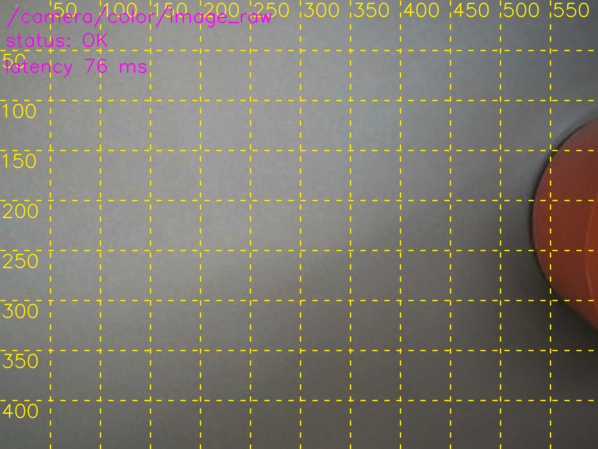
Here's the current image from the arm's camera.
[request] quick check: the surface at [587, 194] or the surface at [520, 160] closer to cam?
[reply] surface at [587, 194]
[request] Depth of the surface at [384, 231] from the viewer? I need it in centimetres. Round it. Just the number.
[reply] 62
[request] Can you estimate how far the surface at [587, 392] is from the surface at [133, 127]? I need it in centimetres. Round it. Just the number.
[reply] 44
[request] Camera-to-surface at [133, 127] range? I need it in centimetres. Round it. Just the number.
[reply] 64
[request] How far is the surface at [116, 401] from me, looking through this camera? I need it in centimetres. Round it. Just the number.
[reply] 67
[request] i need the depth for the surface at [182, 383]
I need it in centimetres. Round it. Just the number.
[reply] 66
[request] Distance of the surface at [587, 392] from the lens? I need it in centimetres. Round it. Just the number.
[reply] 62
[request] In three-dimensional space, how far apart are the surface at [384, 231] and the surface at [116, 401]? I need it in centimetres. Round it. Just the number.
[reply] 27
